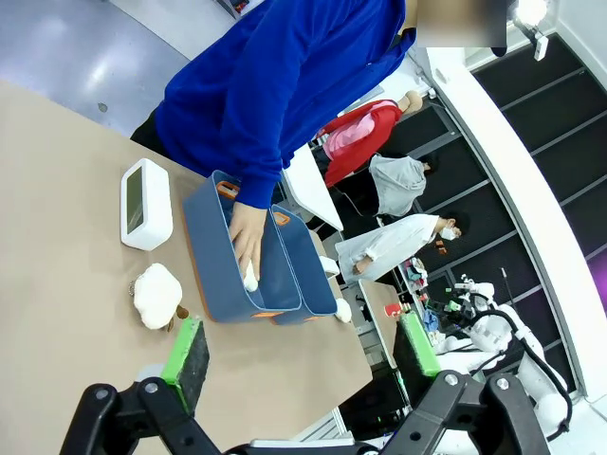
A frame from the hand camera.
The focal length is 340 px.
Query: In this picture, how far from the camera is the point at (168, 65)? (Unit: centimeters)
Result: Roughly 253.7 cm.
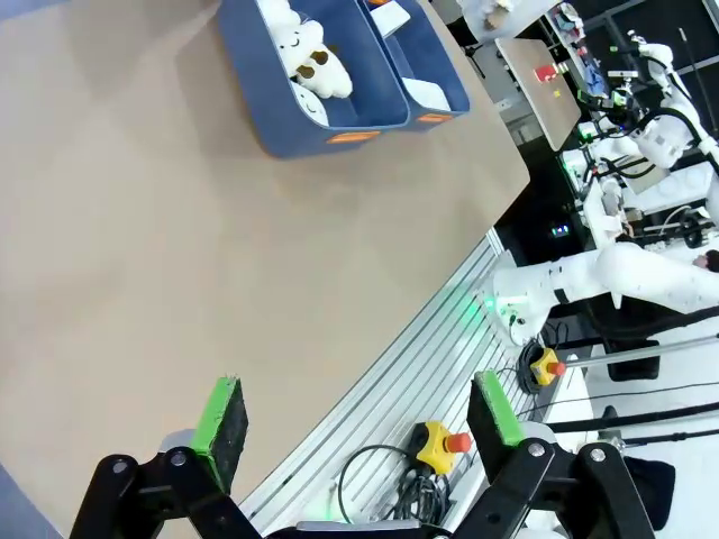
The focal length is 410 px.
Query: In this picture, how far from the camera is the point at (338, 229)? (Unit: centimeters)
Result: Roughly 52.4 cm.
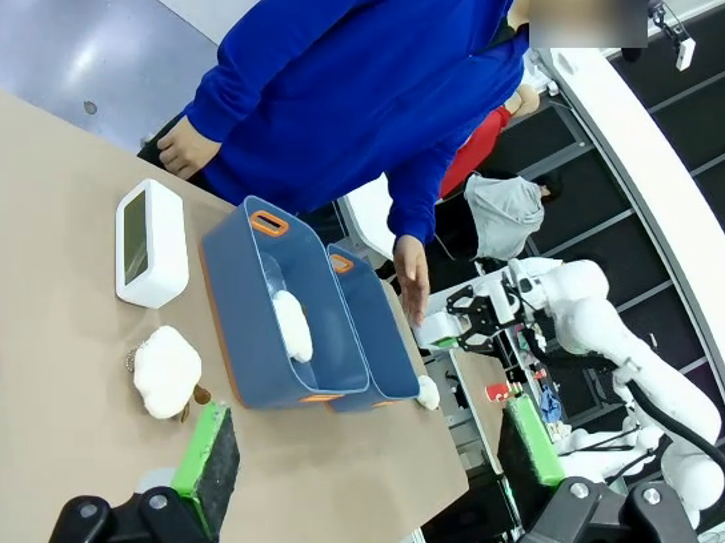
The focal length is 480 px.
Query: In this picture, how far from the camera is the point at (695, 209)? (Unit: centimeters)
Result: Roughly 372.0 cm.
